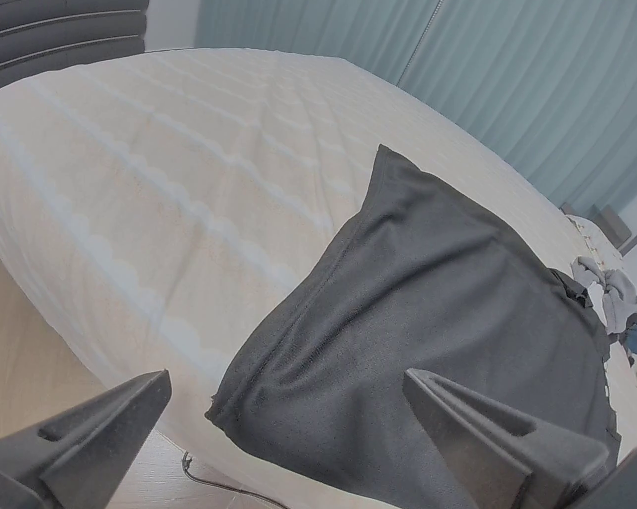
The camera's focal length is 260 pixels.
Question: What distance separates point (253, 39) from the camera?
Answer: 145.4 cm

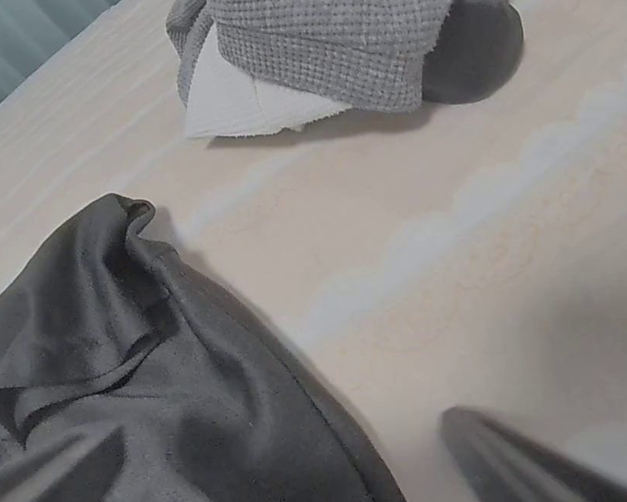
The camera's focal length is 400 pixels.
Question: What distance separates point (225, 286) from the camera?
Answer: 14.5 cm

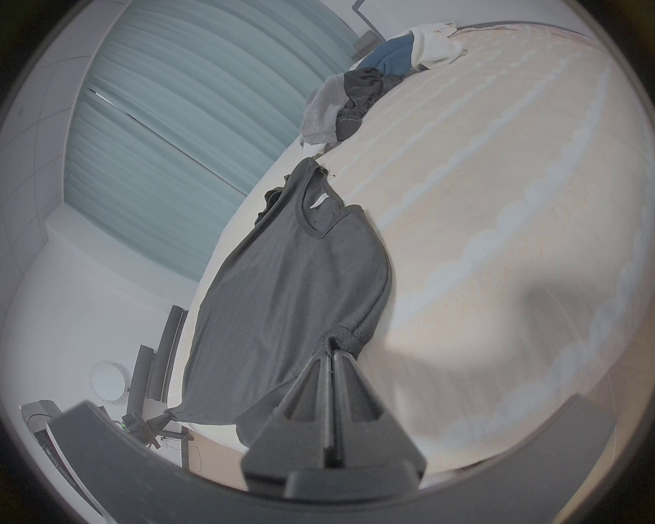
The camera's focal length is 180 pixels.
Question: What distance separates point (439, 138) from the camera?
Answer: 14.2 cm

